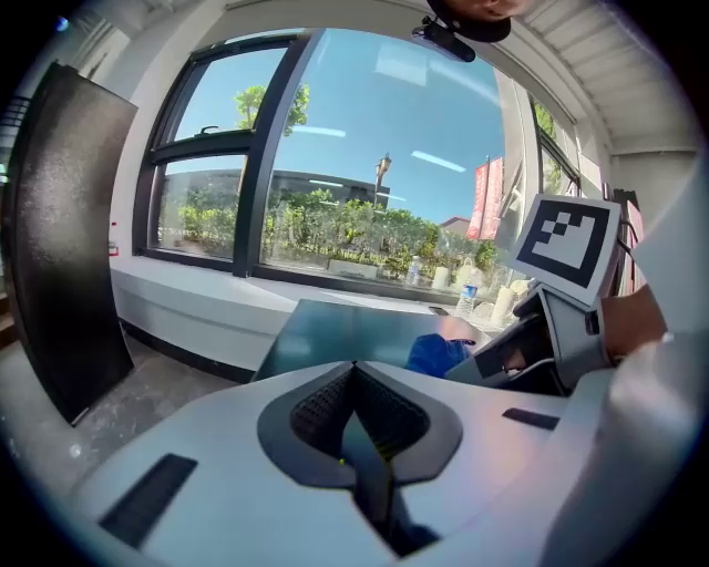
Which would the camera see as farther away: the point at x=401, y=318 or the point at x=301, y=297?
The point at x=301, y=297.
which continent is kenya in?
kenya is in africa.
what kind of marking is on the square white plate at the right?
it has a black and white blocky marker pattern, like a fiducial tag.
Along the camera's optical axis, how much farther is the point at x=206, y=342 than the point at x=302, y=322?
Approx. 0.243 m.
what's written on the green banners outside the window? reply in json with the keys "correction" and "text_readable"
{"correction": "the banners outside are red, not green", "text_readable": false}
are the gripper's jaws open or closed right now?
closed, tips together
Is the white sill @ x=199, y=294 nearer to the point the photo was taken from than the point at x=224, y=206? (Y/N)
Y.
